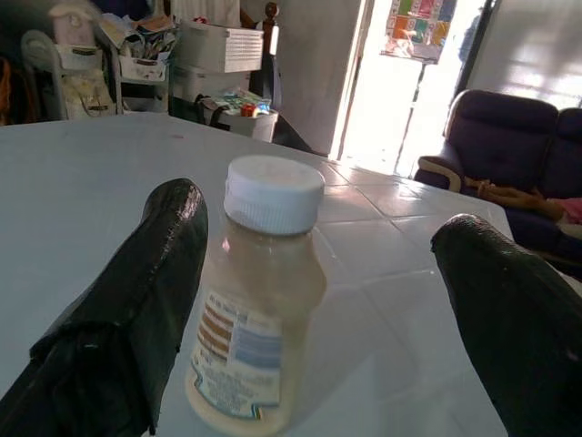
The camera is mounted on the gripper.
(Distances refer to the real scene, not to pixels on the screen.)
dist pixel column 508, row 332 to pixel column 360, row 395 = 7 inches
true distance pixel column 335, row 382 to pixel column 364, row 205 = 13 inches
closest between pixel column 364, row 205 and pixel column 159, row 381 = pixel column 159, row 381
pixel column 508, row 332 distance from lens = 3 inches
